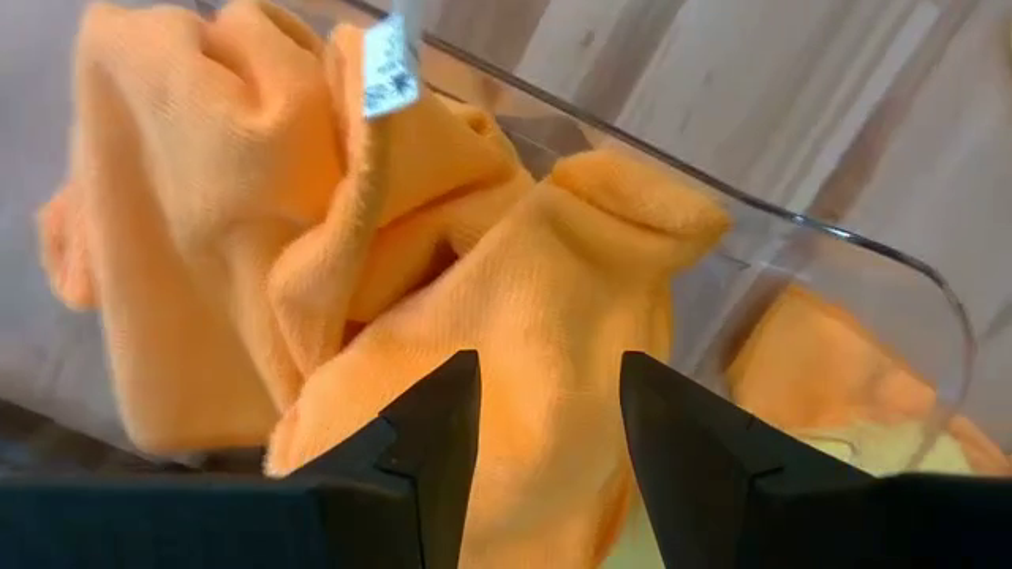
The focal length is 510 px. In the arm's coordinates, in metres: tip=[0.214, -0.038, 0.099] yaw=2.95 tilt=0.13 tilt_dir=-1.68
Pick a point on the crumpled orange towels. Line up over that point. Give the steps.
Crumpled orange towels: pixel (362, 269)
Spot straight below the gripper: (549, 336)
Offset right in the picture ~ -0.053 m
Offset up in the picture ~ 0.016 m
Picture right, in the arm's axes = (cos(yaw), sin(yaw)) = (cos(2.95), sin(2.95)) = (-0.982, 0.190)
Picture up, in the arm's axes = (-sin(yaw), cos(yaw)) = (-0.190, -0.982)
Move = offset right * picture right + offset up * picture up = -0.053 * (-0.982, 0.190) + 0.016 * (-0.190, -0.982) = (0.049, -0.026) m
Goal = tip + move = (0.214, -0.038) + (0.049, -0.026) = (0.263, -0.064) m
Distance to move = sqrt(0.049**2 + (-0.026)**2) = 0.055 m
Lined up to begin with (within 0.02 m)? 0.055 >= 0.02, so no
